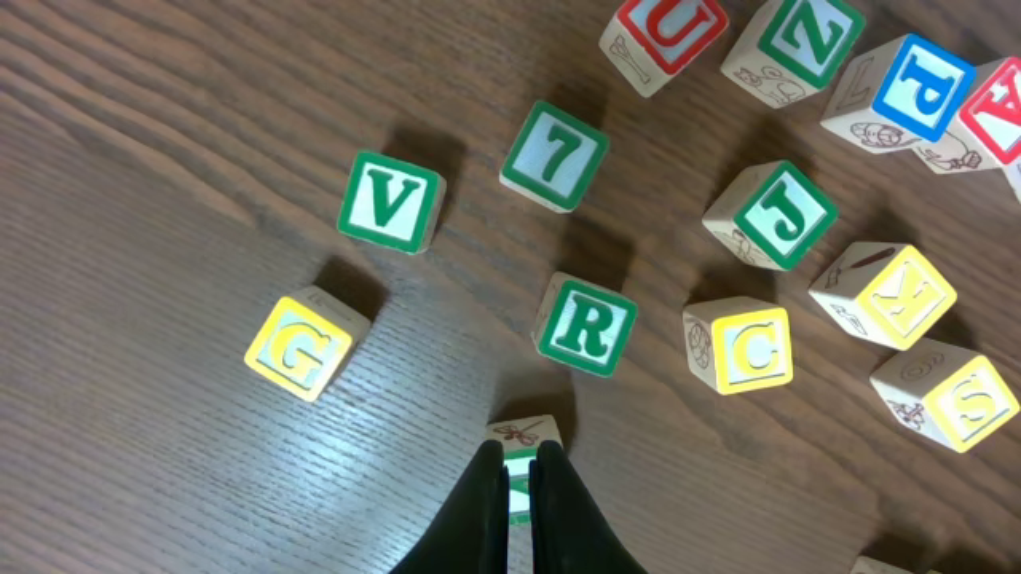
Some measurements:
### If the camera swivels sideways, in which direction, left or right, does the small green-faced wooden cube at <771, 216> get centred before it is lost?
right

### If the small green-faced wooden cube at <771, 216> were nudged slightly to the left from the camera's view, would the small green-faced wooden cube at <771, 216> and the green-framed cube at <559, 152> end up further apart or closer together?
closer together

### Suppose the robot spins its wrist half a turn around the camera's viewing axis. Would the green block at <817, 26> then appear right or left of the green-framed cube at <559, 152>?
left

